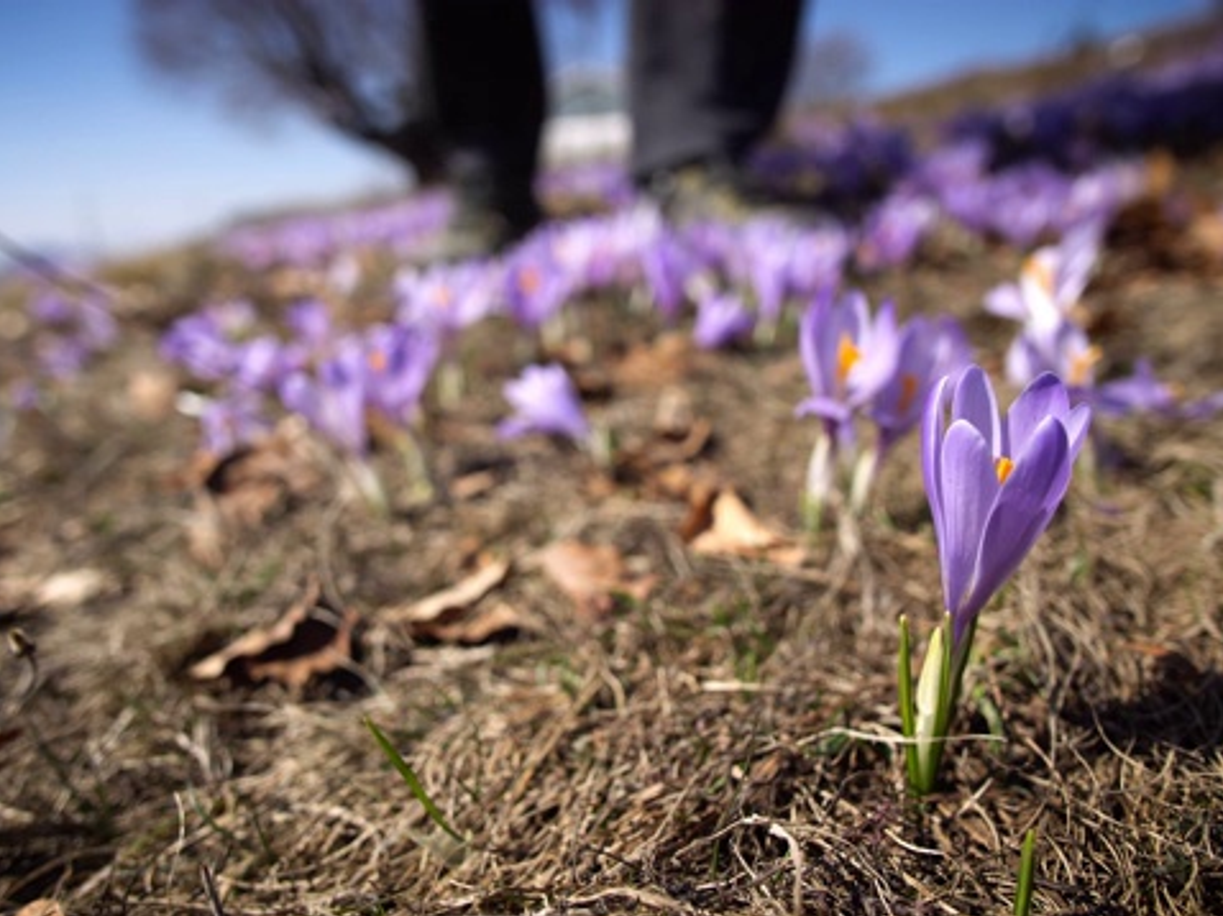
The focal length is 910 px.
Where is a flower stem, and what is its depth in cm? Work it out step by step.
Location: (817, 484)
Endpoints: (812, 536), (827, 433)
Apparent size = sqrt((827 - 812)^2 + (536 - 433)^2) = 104 px
True size: about 2.9 cm
Distance from the camera = focal length * true size / apparent size = 910 * 2.9 / 104 = 25.4 cm
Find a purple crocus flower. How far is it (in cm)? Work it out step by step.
Location: (994, 479)
Endpoints: (955, 646), (1040, 377)
Apparent size = sqrt((1040 - 955)^2 + (646 - 377)^2) = 282 px
True size: about 5.0 cm
Distance from the camera = focal length * true size / apparent size = 910 * 5.0 / 282 = 16.1 cm
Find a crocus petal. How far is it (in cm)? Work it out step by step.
Location: (1019, 515)
Endpoints: (960, 633), (1060, 426)
Apparent size = sqrt((1060 - 960)^2 + (633 - 426)^2) = 230 px
True size: about 4.1 cm
Distance from the camera = focal length * true size / apparent size = 910 * 4.1 / 230 = 16.2 cm
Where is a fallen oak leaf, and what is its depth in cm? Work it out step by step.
Location: (285, 648)
Endpoints: (190, 676), (354, 625)
Apparent size = sqrt((354 - 190)^2 + (676 - 625)^2) = 172 px
True size: about 4.8 cm
Distance from the camera = focal length * true size / apparent size = 910 * 4.8 / 172 = 25.4 cm
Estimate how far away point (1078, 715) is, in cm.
18.9
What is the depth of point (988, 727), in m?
0.187
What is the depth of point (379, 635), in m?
0.259
